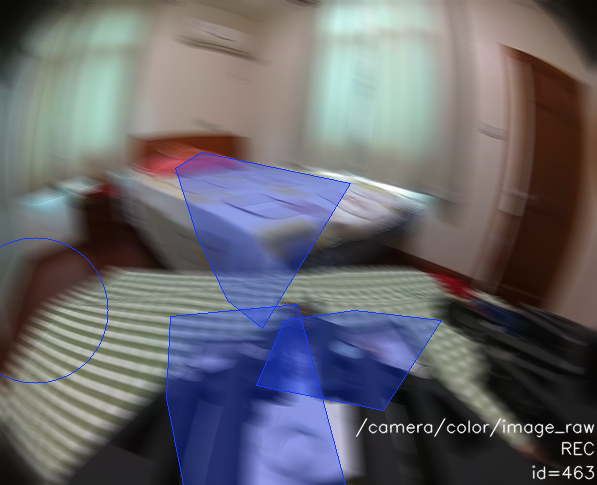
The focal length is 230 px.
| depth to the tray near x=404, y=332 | 0.3 meters |
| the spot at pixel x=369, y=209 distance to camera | 1.2 meters |
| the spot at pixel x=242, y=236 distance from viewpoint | 0.6 meters |
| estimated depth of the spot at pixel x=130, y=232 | 1.8 meters |
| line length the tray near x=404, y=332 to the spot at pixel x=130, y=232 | 2.4 meters |
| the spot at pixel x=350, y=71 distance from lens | 1.4 meters |
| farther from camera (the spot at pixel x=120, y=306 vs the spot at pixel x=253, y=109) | the spot at pixel x=253, y=109 |
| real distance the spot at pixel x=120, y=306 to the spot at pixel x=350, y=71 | 2.1 meters |
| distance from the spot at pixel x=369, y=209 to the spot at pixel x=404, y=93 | 1.0 meters |
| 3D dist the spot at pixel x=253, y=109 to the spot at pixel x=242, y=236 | 2.5 meters |
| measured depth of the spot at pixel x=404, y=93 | 1.3 meters |
